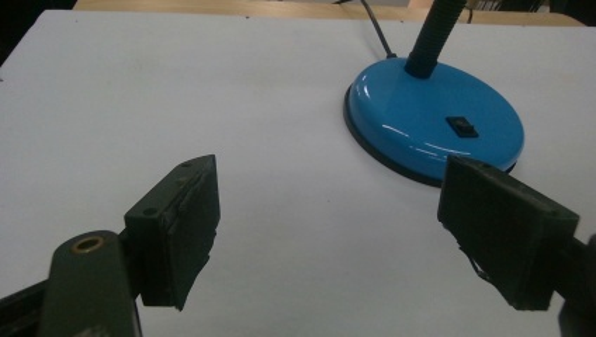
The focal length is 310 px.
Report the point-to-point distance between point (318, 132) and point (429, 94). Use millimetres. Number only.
96
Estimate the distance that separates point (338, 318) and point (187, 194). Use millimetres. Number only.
110
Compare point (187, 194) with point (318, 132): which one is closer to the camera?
point (187, 194)
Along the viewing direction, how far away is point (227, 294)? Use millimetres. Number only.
151
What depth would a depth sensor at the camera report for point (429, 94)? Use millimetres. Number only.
246
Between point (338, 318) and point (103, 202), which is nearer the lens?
point (338, 318)
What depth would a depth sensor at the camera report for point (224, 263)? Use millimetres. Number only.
161
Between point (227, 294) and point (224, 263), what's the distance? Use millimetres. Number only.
16
